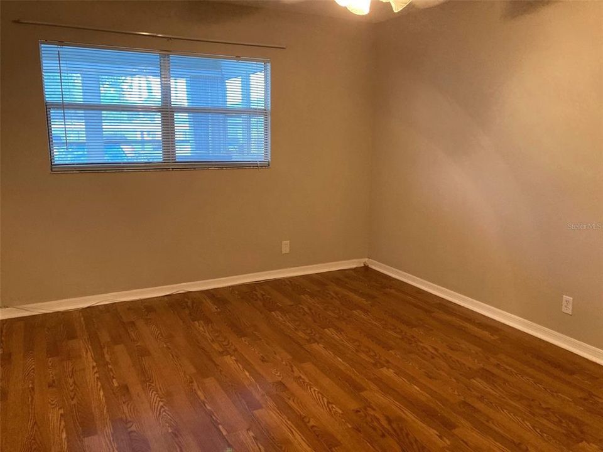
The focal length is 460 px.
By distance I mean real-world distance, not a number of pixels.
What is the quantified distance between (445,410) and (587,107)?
193 cm

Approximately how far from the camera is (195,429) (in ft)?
6.92

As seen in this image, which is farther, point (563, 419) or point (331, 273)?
point (331, 273)

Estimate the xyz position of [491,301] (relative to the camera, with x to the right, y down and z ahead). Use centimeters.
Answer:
(141, 56, 346)

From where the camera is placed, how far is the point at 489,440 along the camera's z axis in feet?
6.72

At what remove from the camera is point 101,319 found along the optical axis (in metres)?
3.32

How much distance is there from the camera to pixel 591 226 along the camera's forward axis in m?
2.78

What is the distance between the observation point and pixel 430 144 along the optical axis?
12.7 ft

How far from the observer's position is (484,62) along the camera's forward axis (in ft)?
10.9

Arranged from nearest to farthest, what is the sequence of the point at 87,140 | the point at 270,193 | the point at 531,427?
1. the point at 531,427
2. the point at 87,140
3. the point at 270,193

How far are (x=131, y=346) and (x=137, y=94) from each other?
187 centimetres

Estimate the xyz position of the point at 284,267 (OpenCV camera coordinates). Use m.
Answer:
(-0.16, 0.39, 4.37)

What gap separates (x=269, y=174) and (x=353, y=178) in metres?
0.90

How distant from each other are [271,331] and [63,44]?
97.1 inches

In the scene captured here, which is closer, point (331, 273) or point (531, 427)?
point (531, 427)

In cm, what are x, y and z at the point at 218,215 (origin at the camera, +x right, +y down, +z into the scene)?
(-71, -9, 398)

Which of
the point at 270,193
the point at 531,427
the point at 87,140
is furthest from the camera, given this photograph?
the point at 270,193

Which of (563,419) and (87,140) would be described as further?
(87,140)

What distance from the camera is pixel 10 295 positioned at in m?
3.35

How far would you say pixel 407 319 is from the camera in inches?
133

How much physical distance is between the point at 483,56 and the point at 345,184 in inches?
66.4

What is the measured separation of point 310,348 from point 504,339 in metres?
1.28

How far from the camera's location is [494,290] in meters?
3.42
